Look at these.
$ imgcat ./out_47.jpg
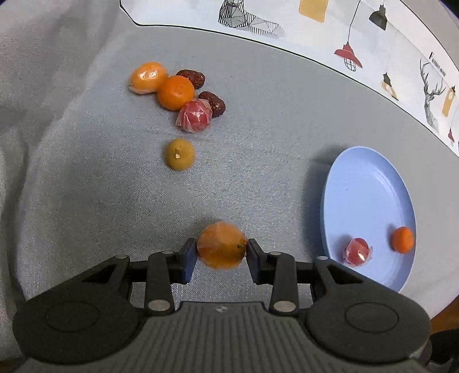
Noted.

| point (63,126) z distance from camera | 18.0 cm |
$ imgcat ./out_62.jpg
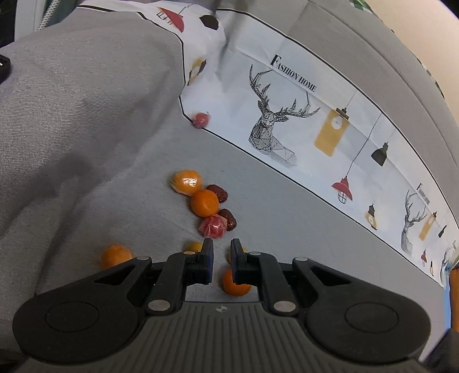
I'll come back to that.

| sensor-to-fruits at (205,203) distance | 28.3 cm |
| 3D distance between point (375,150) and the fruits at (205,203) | 49.6 cm |
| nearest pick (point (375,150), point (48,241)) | point (48,241) |
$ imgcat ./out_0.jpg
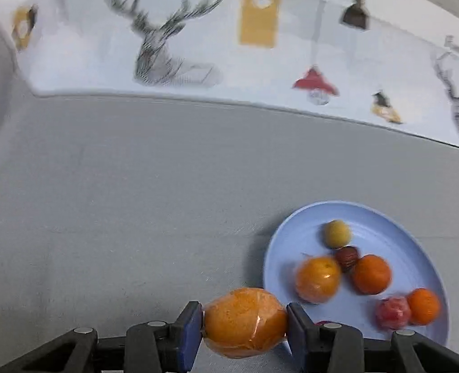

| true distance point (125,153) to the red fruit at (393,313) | 30.7 cm |
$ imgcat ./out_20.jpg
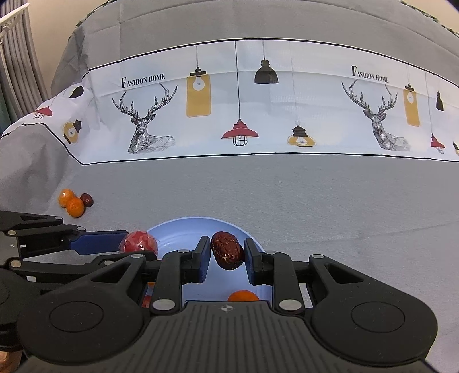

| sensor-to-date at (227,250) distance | 13.4 cm |
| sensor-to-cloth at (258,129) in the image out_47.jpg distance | 23.1 cm |
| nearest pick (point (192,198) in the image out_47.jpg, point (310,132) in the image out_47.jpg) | point (192,198) in the image out_47.jpg |
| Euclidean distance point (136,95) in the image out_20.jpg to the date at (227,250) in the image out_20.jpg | 54.4 cm |
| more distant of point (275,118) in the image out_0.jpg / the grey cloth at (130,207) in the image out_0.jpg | point (275,118) in the image out_0.jpg |
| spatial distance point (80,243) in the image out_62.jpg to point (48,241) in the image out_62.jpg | 6.0 cm |
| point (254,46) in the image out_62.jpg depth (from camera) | 40.1 cm |
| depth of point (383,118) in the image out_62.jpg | 43.2 cm |
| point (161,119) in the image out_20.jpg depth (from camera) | 50.9 cm |
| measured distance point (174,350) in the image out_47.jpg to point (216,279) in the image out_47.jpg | 13.8 cm |
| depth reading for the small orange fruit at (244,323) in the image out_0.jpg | 12.8 cm |
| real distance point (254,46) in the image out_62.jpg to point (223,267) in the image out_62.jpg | 45.2 cm |
